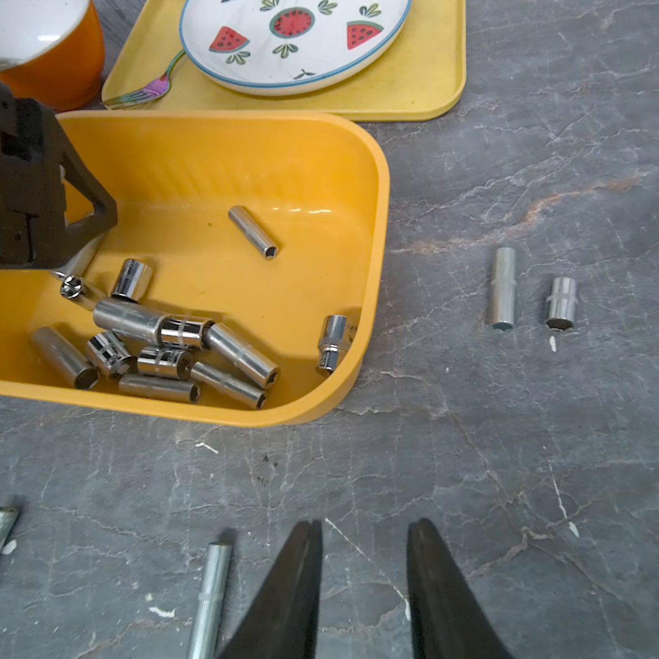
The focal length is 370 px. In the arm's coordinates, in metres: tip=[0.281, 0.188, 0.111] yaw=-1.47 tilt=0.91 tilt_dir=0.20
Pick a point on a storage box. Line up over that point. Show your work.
Storage box: at (218, 154)
Where the gripper would land: (390, 527)
Offset right in the image: about -0.100 m
Offset up in the image: about 0.197 m
Image right, in the arm's axes = (cos(yaw), sin(yaw)) = (cos(-1.47), sin(-1.47)) = (0.101, -0.995)
Image up, in the arm's axes = (-sin(yaw), cos(yaw)) = (0.995, 0.101)
Move = offset right * image right + offset up * image up = -0.100 * (0.101, -0.995) + 0.197 * (0.995, 0.101) = (0.186, 0.119) m
Target = tip + move = (0.281, 0.188) + (0.186, 0.119) = (0.467, 0.307) m
Length of the move = sqrt(0.186^2 + 0.119^2) = 0.221 m
Lined up to begin with (within 0.02 m)? 0.221 >= 0.02, so no
